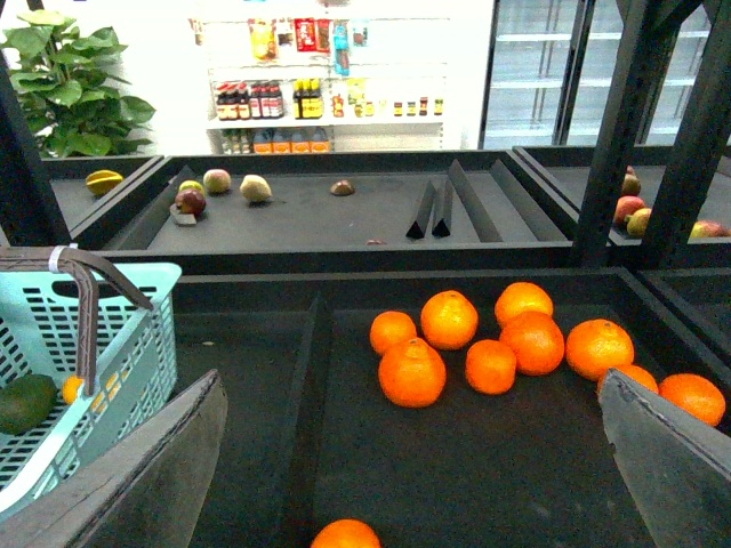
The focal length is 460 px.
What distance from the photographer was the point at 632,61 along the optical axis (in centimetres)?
67.6

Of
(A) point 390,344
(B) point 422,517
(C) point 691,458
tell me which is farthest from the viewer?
(A) point 390,344

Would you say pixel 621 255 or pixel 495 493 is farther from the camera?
pixel 621 255

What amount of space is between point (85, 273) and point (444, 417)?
47.1 centimetres

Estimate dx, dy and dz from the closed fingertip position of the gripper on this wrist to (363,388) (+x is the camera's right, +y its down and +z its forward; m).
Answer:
(-0.012, 0.141, 0.583)

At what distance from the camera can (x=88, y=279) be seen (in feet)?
1.361

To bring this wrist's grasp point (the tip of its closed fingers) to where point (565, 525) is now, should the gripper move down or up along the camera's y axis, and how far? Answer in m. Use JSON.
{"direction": "down", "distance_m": 0.249}

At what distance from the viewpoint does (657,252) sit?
2.785ft

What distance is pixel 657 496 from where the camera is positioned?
0.082 meters

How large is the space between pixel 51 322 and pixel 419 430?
20.85 inches

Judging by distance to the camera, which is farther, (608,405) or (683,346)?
(683,346)

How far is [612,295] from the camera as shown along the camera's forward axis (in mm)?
830

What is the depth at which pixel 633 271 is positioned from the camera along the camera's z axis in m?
0.900

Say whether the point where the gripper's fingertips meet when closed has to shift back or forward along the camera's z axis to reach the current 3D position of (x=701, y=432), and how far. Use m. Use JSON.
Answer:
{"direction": "back", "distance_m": 0.024}

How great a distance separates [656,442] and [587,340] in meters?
0.641

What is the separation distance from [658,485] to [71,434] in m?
0.423

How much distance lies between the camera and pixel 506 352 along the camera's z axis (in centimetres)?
65.2

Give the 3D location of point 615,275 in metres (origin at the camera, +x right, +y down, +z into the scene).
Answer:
(0.451, -0.007, 0.820)

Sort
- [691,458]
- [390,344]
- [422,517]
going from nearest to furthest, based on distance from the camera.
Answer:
1. [691,458]
2. [422,517]
3. [390,344]

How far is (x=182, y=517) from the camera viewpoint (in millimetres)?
81

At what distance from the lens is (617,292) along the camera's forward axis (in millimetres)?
820

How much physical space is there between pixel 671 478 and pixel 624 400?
0.016 metres

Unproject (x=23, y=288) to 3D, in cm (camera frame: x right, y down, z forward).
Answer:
(-46.5, 1.2, 61.0)

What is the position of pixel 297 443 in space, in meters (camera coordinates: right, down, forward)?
(-0.078, 0.186, 0.514)

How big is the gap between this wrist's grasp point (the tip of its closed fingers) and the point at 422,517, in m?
0.485

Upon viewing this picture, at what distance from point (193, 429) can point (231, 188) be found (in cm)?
143.5

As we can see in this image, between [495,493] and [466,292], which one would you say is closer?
[495,493]
